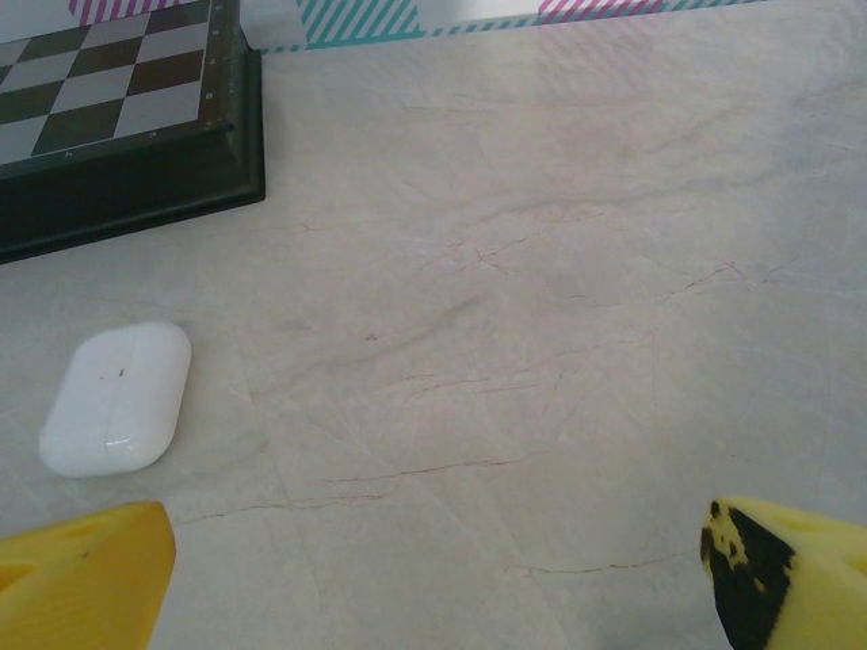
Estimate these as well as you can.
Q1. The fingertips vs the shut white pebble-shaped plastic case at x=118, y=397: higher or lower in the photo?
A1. lower

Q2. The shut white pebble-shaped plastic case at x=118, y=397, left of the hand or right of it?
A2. left

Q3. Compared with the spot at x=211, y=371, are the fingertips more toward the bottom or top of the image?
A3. bottom

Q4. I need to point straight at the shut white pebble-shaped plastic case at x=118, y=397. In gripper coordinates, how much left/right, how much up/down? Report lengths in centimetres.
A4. 10.7 cm to the left, 2.8 cm down

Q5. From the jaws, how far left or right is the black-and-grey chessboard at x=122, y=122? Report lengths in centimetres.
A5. 15.2 cm to the left

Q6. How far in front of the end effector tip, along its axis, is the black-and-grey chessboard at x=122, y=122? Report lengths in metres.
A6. roughly 0.208 m

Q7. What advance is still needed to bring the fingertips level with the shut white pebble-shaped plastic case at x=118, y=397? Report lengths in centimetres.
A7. roughly 8.2 cm

